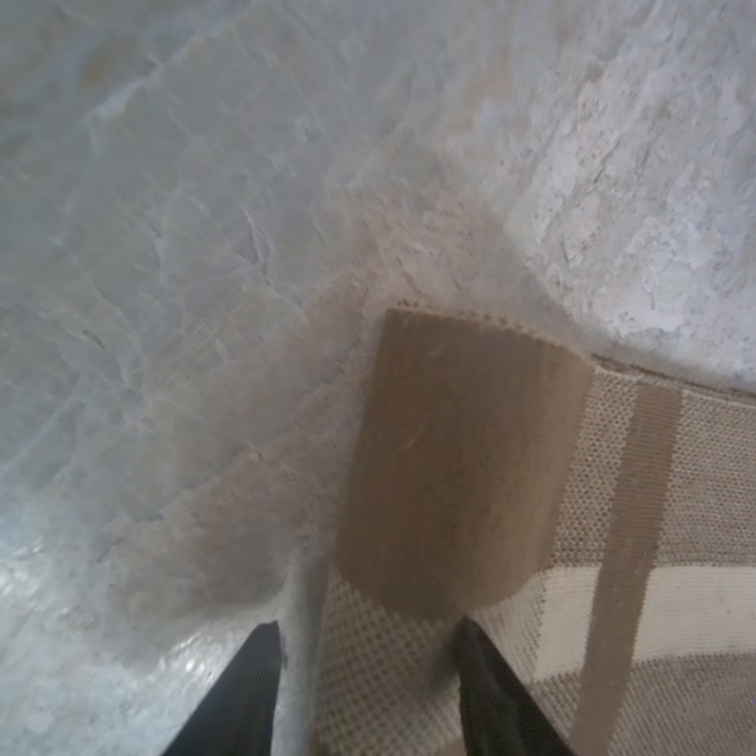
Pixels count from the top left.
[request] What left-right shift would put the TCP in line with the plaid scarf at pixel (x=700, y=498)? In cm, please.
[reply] Right 11.4 centimetres
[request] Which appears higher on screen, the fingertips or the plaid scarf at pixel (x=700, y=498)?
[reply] The plaid scarf at pixel (x=700, y=498)
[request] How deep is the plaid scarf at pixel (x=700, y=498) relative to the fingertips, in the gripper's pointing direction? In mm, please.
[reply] 54 millimetres
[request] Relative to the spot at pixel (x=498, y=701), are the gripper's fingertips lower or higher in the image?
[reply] Higher
